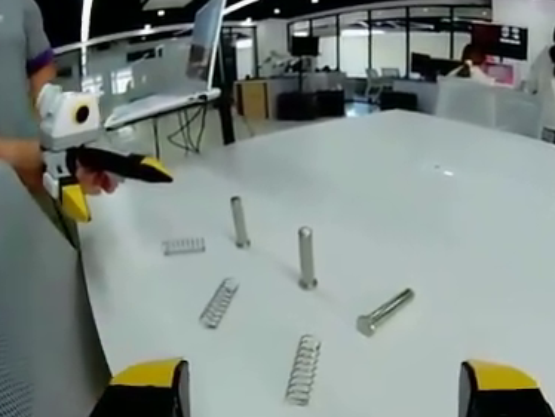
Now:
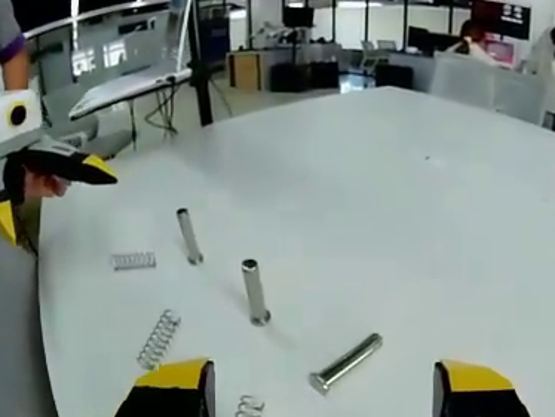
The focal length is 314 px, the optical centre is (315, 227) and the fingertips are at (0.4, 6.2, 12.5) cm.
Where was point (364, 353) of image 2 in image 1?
[400, 304]
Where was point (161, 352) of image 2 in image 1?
[220, 315]
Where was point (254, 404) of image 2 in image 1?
[313, 343]
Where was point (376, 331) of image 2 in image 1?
[409, 287]
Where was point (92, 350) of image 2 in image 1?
[150, 318]
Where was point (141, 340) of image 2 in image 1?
[201, 306]
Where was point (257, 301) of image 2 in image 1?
[308, 268]
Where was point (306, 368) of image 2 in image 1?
[353, 317]
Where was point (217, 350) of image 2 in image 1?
[272, 309]
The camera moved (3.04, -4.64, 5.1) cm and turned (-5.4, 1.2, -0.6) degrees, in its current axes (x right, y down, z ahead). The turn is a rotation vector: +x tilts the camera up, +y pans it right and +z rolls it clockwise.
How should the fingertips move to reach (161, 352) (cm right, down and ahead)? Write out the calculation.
Match in image 1: (220, 315)
Lens distortion: too large to triangulate
Estimated depth ~ 20.4 cm
Right of the camera ~ -11.7 cm
Down from the camera ~ 9.5 cm
Offset = (right, down, depth) - fingertips = (-11.7, 9.5, 20.4) - (0.4, 6.2, 12.5) = (-12.1, 3.3, 7.9) cm
If I closed now, would that point be between the fingertips? no
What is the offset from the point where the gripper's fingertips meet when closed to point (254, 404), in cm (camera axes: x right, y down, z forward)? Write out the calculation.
Match in image 1: (313, 343)
Lens distortion: too large to triangulate
Estimated depth ~ 17.4 cm
Right of the camera ~ -3.9 cm
Down from the camera ~ 11.3 cm
Offset = (right, down, depth) - fingertips = (-3.9, 11.3, 17.4) - (0.4, 6.2, 12.5) = (-4.3, 5.1, 4.9) cm
If I closed now, would that point be between the fingertips? no
